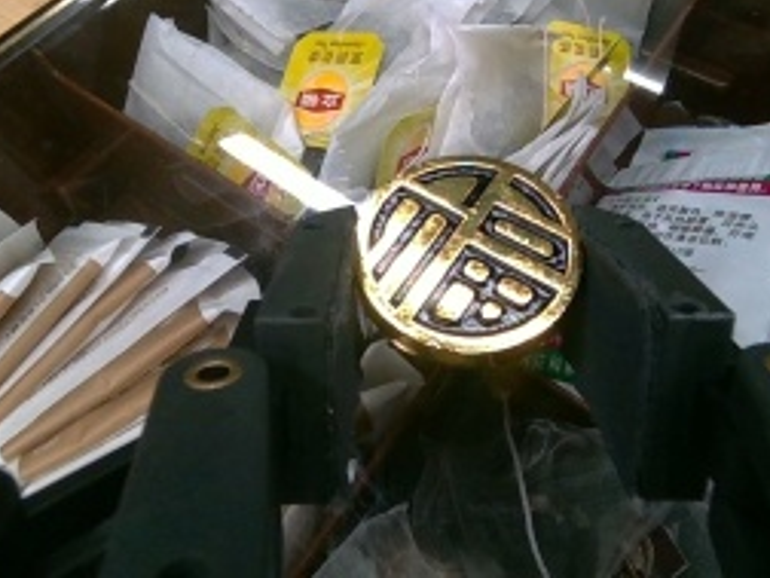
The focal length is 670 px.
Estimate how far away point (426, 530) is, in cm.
10.3
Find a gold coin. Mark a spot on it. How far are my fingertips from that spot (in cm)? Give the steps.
Where the fingertips would meet: pixel (457, 249), depth ≈ 11.2 cm
Gold coin: pixel (465, 227), depth ≈ 9.0 cm
Ahead = object depth - fingertip depth = 9.0 - 11.2 = -2.2 cm
Right of the fingertips ≈ -0.1 cm
Down from the fingertips ≈ -0.4 cm
Total distance = √(ahead² + right² + down²) = √((-2.2)² + (-0.1)² + (-0.4)²) = 2.2 cm
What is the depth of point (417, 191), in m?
0.10
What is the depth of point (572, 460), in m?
0.11
